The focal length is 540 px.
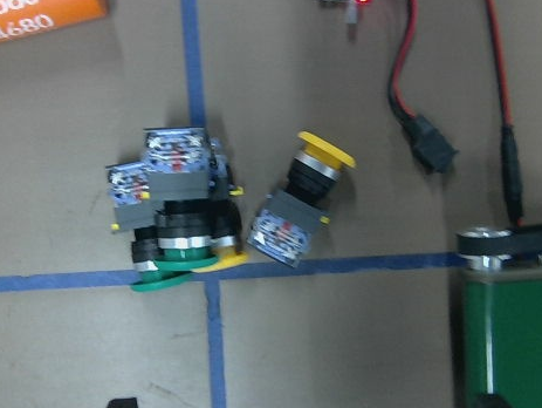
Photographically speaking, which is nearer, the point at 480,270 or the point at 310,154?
the point at 480,270

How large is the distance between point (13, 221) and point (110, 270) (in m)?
0.07

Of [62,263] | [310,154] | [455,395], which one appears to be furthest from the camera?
[455,395]

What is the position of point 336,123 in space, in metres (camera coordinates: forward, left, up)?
(0.355, -0.042, 0.052)

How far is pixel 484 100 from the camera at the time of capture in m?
0.36

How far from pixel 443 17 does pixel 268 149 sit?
14.1cm

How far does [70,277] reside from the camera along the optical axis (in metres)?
0.35

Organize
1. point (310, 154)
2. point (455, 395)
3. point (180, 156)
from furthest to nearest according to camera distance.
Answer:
point (455, 395) > point (310, 154) > point (180, 156)

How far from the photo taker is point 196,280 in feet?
1.17

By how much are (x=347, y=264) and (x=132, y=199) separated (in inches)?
5.72

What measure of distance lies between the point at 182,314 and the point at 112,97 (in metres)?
0.15

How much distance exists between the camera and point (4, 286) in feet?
1.14

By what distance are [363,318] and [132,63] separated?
22.4cm

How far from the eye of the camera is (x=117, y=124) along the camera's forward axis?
1.133 ft

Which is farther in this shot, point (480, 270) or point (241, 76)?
point (241, 76)

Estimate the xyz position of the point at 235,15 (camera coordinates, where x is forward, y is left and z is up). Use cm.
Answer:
(34.6, 2.2, 11.9)

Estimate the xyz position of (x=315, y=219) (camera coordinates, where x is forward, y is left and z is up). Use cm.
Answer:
(32.7, -2.7, -1.0)

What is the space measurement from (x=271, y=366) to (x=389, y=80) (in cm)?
20.4

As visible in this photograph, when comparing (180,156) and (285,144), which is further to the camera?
(285,144)

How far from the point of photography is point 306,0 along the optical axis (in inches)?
13.69

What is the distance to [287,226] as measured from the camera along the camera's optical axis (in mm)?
328

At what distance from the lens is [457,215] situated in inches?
14.33

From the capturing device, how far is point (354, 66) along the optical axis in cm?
35.3
